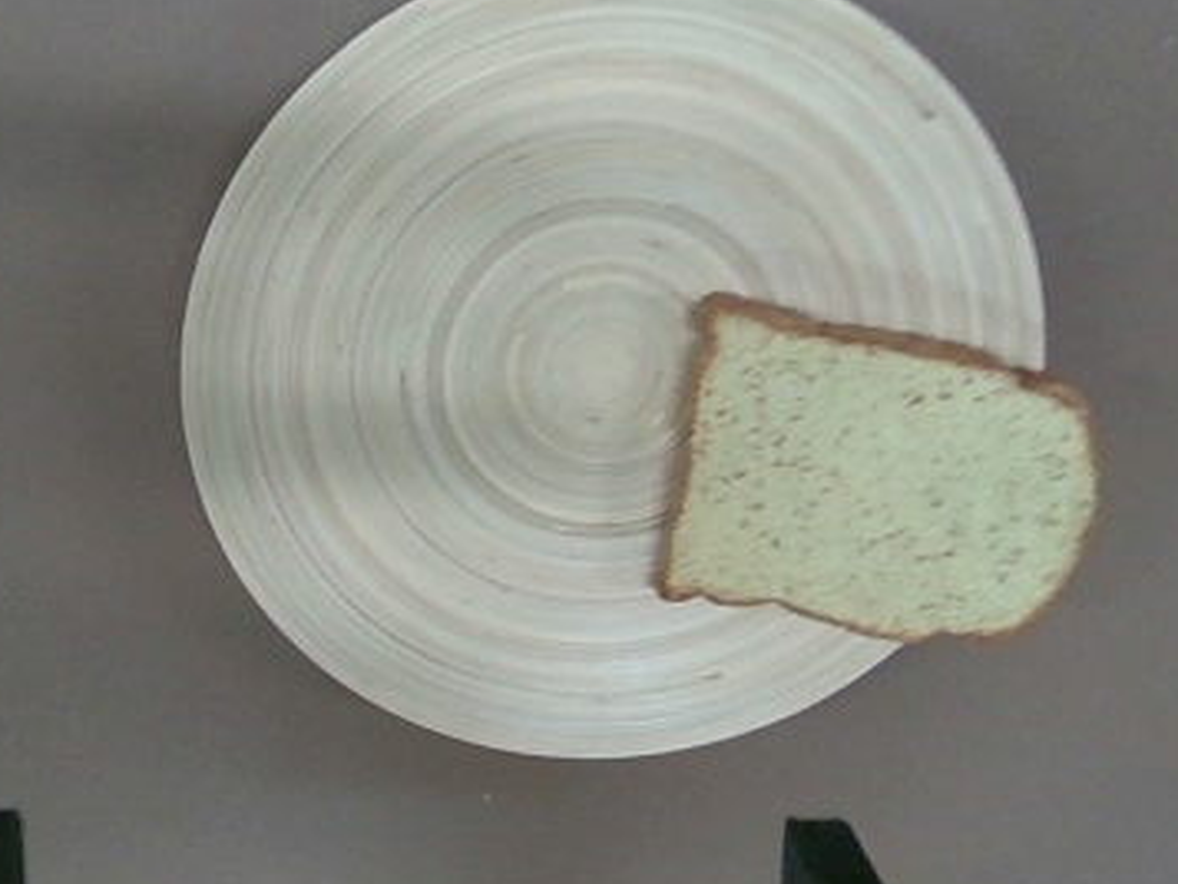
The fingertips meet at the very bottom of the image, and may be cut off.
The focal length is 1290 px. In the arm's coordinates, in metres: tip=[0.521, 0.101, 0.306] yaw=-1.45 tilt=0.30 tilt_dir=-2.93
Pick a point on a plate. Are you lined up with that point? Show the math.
Plate: at (481, 382)
Where the gripper would land: (432, 215)
Gap right in the image ≈ 0.016 m
Gap up in the image ≈ -0.064 m
Image right, in the arm's axes = (cos(yaw), sin(yaw)) = (cos(-1.45), sin(-1.45)) = (0.121, -0.993)
Image up, in the arm's axes = (-sin(yaw), cos(yaw)) = (0.993, 0.121)
Move = gap right × image right + gap up × image up = 0.016 × (0.121, -0.993) + (-0.064) × (0.993, 0.121) = (-0.062, -0.024) m
New position = tip + move = (0.521, 0.101) + (-0.062, -0.024) = (0.459, 0.077) m
Length of the move = √((-0.062)² + (-0.024)²) = 0.066 m
Lined up (within 0.02 m)? 0.066 ≥ 0.02, so no
